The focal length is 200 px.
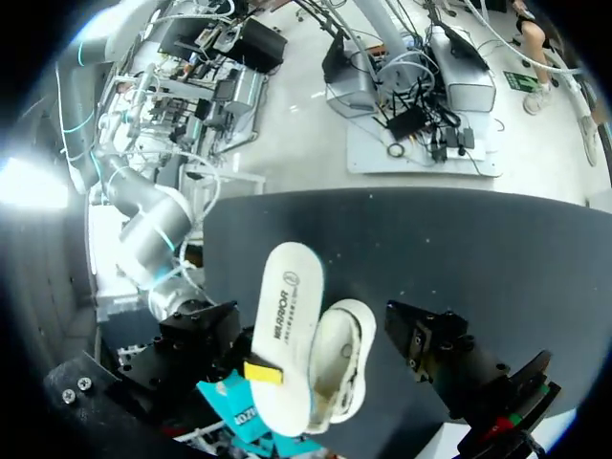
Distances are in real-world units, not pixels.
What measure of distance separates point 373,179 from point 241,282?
2.689ft

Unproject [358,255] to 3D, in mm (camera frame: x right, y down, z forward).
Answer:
(62, 27, 288)

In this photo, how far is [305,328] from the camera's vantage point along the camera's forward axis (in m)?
0.16

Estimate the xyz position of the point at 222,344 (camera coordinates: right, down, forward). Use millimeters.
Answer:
(-47, 55, 85)

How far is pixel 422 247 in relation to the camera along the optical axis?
0.754 feet

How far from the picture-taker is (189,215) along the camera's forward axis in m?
0.31

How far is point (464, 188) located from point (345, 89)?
804 millimetres

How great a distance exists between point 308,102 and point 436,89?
0.93 m

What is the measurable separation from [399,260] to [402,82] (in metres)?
0.96

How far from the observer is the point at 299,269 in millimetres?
169

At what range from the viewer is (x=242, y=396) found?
1.031 ft

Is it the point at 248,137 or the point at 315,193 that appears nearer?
the point at 315,193

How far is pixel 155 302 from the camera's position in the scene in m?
0.25

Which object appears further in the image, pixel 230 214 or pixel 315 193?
pixel 230 214

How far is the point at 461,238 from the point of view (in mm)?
198

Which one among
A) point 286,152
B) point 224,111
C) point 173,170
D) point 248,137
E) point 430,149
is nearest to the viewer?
point 430,149

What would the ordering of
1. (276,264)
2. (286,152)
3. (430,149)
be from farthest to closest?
(286,152)
(430,149)
(276,264)

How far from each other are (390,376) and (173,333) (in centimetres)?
31.8

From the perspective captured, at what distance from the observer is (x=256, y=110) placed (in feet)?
5.08

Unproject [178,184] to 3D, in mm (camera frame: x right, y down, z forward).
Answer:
(-827, -321, 990)

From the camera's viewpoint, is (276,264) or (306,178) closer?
(276,264)

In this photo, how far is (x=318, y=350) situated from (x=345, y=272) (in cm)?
13.0

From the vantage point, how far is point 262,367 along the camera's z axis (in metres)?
0.17
